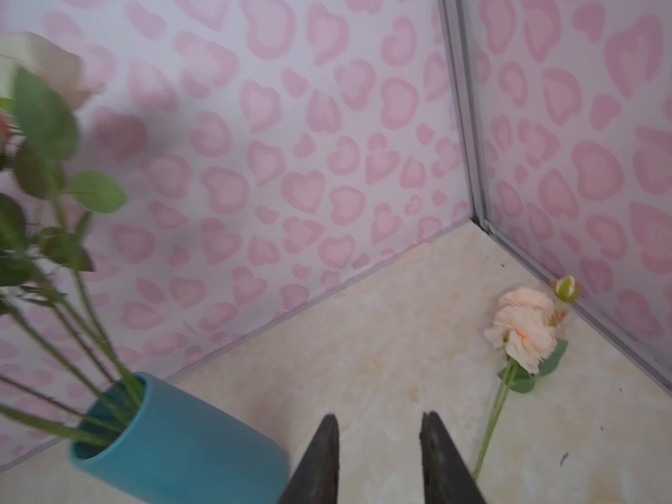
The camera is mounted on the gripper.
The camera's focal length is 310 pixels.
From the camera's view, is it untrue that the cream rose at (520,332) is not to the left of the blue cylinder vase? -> No.
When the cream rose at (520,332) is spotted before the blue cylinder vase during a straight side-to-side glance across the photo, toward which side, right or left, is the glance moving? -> Left.
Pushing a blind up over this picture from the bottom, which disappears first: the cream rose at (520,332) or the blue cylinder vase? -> The blue cylinder vase.
